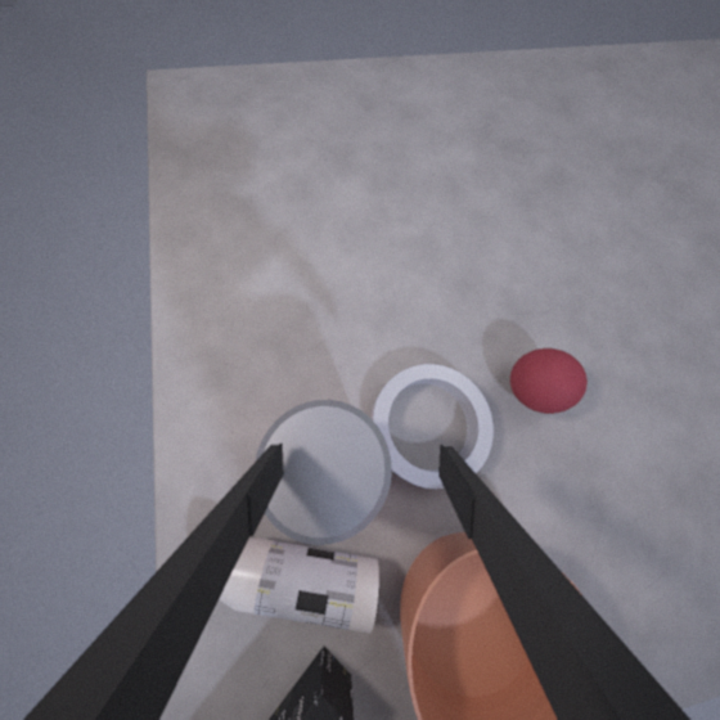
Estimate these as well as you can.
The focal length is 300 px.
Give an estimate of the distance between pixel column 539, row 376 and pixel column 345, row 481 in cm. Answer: Approximately 18.4cm
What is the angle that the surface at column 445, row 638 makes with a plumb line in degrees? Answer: Approximately 90 deg
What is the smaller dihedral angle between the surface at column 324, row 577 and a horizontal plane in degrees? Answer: Approximately 32 deg
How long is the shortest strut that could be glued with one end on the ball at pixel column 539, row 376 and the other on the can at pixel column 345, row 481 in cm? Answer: Approximately 13.4cm
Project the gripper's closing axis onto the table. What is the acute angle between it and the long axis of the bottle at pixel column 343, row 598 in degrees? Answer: Approximately 9 deg
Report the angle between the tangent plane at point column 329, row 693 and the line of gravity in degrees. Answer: Approximately 1 deg
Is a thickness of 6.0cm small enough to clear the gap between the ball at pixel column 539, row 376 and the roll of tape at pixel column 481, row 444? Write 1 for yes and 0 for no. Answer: 0
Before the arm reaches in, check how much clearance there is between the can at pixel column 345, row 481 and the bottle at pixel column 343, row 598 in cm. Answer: Approximately 3.1cm
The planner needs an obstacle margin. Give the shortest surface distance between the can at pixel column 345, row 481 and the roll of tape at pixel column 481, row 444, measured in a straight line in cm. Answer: Approximately 0.6cm
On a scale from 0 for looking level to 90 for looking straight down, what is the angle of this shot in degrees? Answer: Approximately 74 deg
